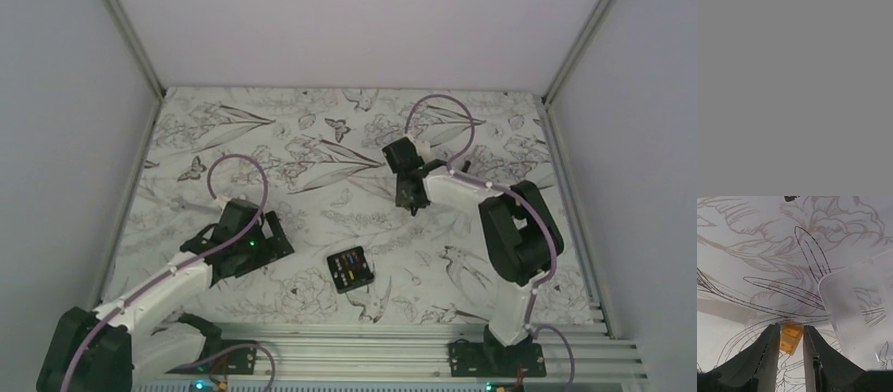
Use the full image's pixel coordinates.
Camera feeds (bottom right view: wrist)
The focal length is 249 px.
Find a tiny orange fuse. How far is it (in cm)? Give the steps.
Position in the image: (793, 335)
Endpoints: (785, 352), (794, 324)
Span in pixels = √((794 − 785)² + (352 − 324)²) = 29 px
Real span ≈ 1.9 cm
Distance from the camera = focal length × real span / span in pixels = 249 × 1.9 / 29 = 16.3 cm
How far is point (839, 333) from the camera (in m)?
0.160
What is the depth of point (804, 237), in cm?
14.0
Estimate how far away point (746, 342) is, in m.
0.159
